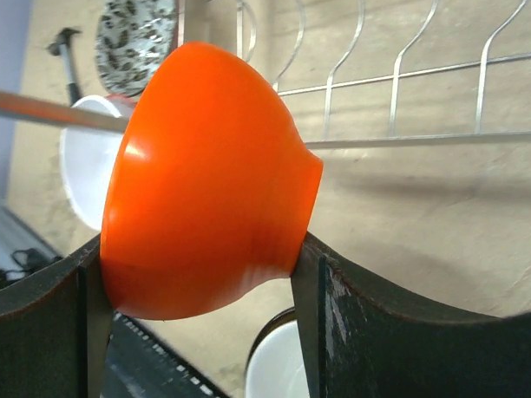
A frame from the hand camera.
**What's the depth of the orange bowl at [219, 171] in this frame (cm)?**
10.9

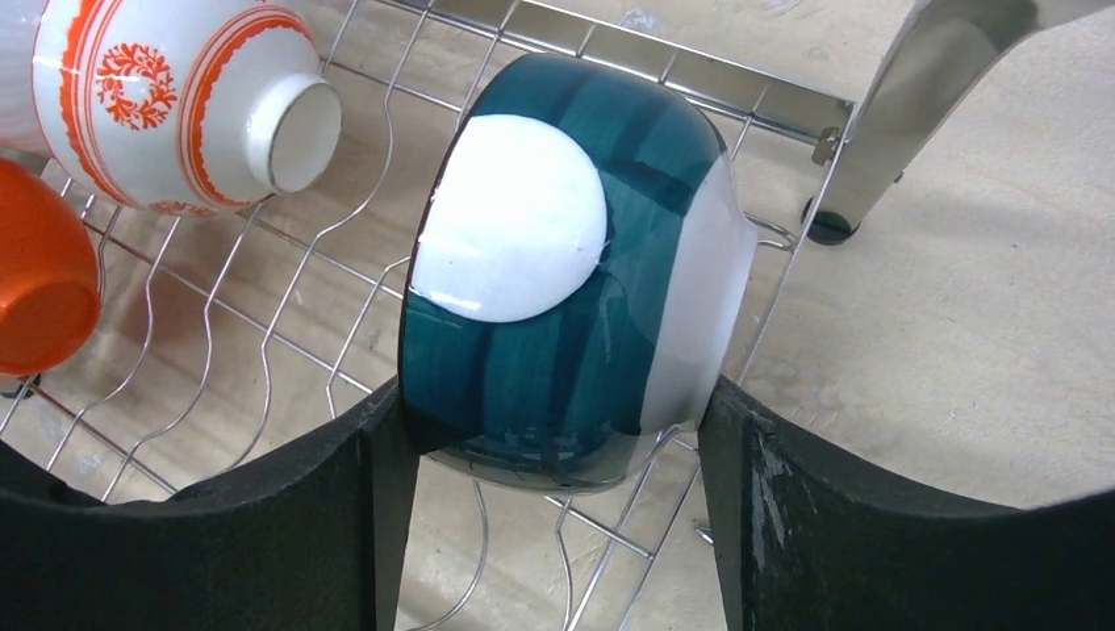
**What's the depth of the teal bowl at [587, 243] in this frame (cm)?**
10.6

